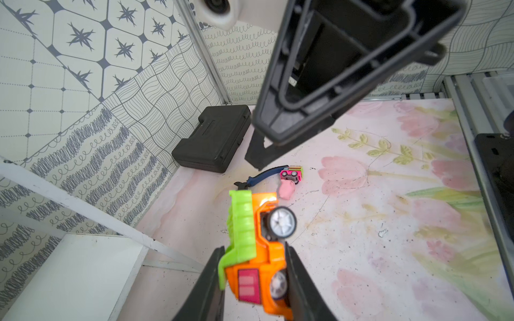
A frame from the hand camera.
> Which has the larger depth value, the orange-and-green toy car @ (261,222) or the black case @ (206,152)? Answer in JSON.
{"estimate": "black case"}
